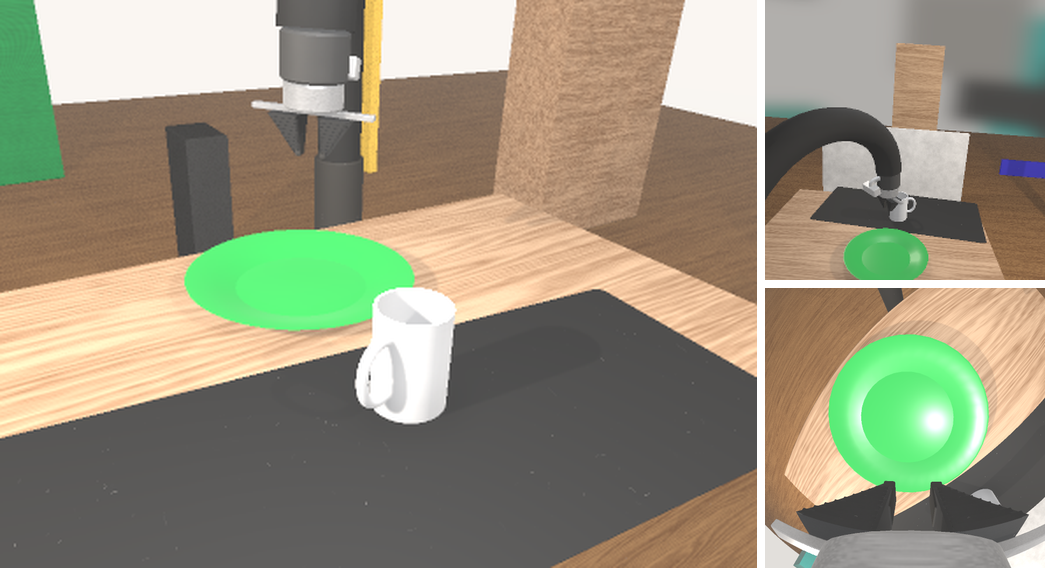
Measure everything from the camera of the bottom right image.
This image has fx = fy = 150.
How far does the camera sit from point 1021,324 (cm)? 16.9 centimeters
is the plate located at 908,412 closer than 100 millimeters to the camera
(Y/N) N
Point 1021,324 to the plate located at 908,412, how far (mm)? 285 millimeters
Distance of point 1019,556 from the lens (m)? 0.319 meters
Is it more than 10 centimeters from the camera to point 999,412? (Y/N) Y
